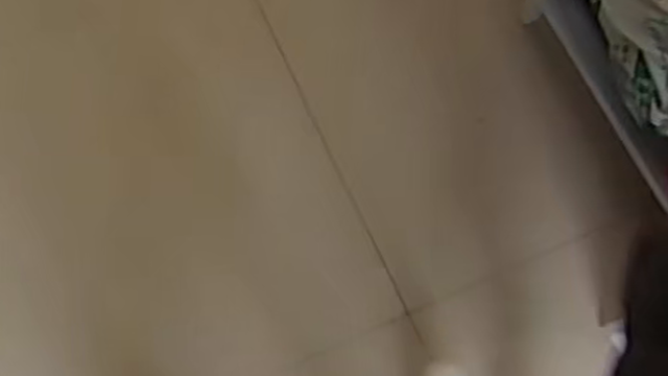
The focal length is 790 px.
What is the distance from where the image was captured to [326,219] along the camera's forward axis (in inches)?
56.39

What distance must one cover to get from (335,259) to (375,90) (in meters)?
0.600

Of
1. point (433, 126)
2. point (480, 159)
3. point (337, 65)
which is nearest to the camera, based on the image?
point (480, 159)

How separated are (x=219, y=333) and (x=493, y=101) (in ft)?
2.302

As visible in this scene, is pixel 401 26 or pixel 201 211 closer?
pixel 201 211

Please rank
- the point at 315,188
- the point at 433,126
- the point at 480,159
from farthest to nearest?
the point at 433,126 > the point at 480,159 > the point at 315,188

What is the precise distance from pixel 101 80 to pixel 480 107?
2.560 ft

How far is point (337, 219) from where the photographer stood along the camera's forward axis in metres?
1.430

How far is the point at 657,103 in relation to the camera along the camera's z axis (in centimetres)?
116.5

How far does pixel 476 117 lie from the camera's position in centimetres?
164.6

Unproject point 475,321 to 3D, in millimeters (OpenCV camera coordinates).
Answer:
(262, 248, 1541)

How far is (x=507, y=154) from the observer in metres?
1.560

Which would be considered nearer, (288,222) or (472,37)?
(288,222)

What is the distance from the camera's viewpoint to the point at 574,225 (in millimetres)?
1504

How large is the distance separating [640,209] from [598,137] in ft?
0.472

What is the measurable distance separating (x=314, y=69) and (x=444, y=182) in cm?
51.5

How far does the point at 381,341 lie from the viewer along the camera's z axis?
1.395 m

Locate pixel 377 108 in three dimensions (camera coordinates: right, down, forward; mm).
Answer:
(100, -190, 1886)

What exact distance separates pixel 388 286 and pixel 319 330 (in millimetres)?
143

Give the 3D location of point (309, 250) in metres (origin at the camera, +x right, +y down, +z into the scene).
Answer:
(-0.046, 0.110, 1.432)

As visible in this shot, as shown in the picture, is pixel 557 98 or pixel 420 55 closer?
pixel 557 98

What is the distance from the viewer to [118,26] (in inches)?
63.73

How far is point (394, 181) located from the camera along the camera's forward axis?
1.839 metres
